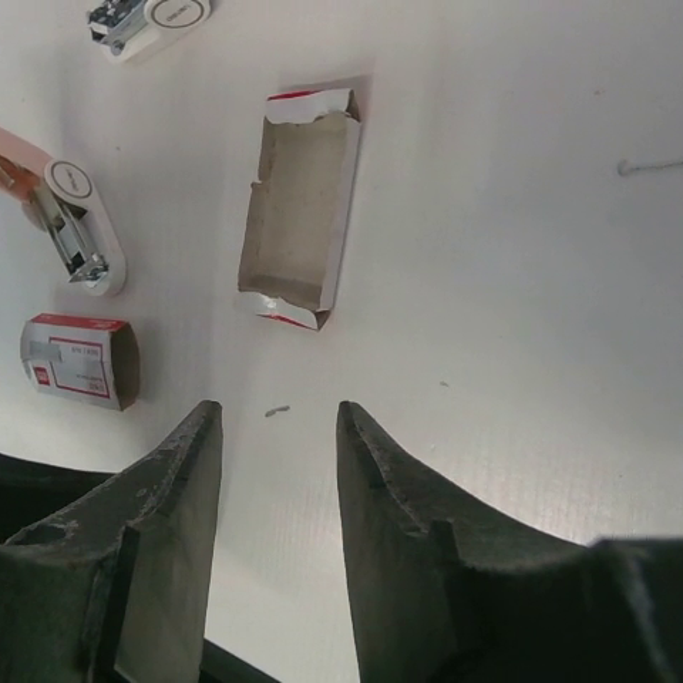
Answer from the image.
Along the gripper's forward direction, how far do the fingertips have left to the stapler near (19, 192) in metres? Return JSON. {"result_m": 0.154}
Along the gripper's forward direction, how far do the fingertips have left to the empty opened cardboard tray near (302, 214) in metres? Return JSON. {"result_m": 0.097}
In which direction and by how much should the end effector translate sideways to align with the empty opened cardboard tray near (302, 214) in metres? Return JSON. Count right as positive. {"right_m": 0.009}
Lateral shift needed to align the end effector with the stapler near (19, 192) in metres? Return JSON. Count right as positive. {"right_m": -0.122}
